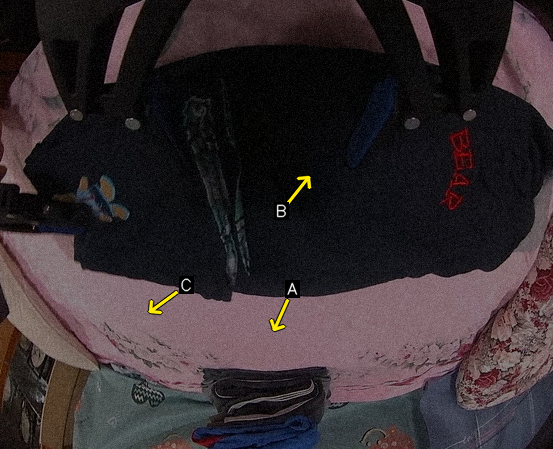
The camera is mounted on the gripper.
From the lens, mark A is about 25.6 cm away.
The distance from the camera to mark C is 26.2 cm.
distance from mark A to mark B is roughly 21.1 cm
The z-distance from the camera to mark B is 11.6 cm.
